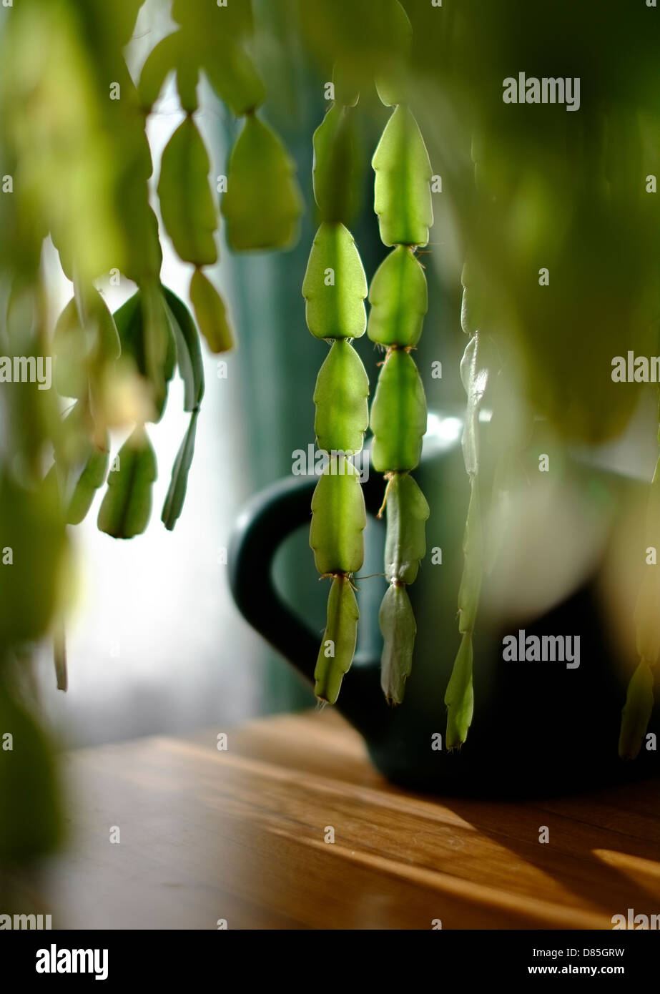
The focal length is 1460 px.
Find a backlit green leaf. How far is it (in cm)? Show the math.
Pixel: (188, 196)
Opposite edges: (180, 124), (196, 264)
Apparent span = sqrt((196 - 180)^2 + (264 - 124)^2) = 141 px
Real span: about 3.8 cm
Distance = focal length * real span / apparent span = 1460 * 3.8 / 141 = 39.3 cm
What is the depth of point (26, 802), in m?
0.301
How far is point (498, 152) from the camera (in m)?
0.363
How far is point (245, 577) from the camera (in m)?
0.524
